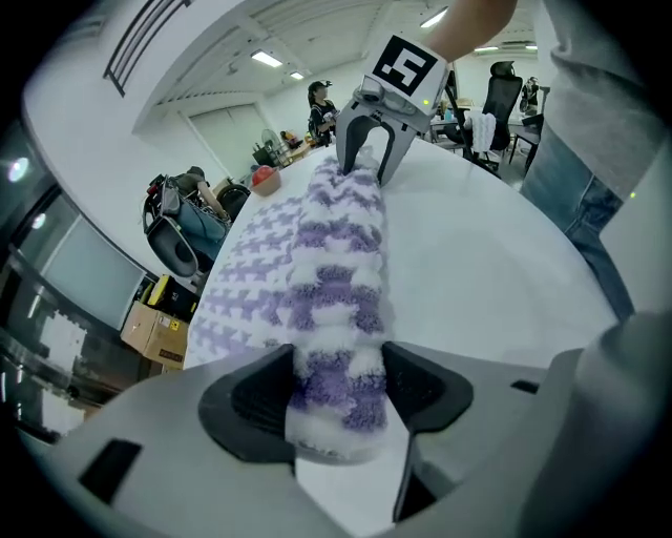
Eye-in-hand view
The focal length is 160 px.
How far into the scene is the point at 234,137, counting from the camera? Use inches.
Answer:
The point at 234,137 sits about 119.0 inches away.
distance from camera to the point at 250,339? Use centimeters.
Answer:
15.9 centimeters, roughly.
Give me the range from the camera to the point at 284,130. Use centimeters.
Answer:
Roughly 500.7 centimeters.
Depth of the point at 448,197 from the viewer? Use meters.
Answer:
Approximately 0.183 meters.
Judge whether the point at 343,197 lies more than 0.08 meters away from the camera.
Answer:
yes
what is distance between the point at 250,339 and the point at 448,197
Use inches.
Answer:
Roughly 12.2 inches in a straight line.
